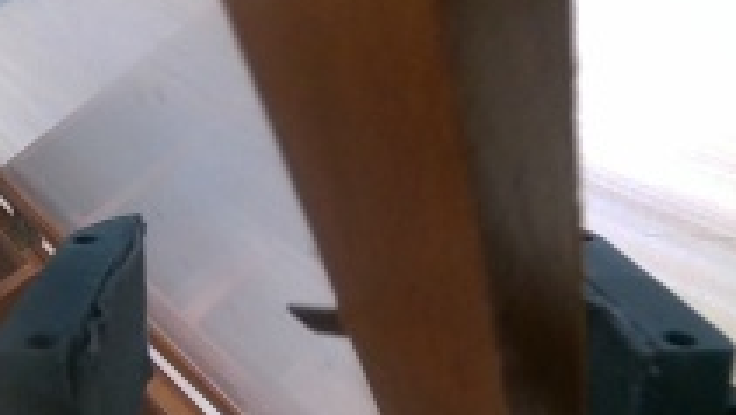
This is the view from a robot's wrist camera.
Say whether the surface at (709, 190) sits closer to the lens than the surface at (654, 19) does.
yes

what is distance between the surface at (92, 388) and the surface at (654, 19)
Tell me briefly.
The segment joining the surface at (92, 388) and the surface at (654, 19) has a length of 35.4cm.

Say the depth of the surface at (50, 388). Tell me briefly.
The surface at (50, 388) lies at roughly 6.6cm from the camera.

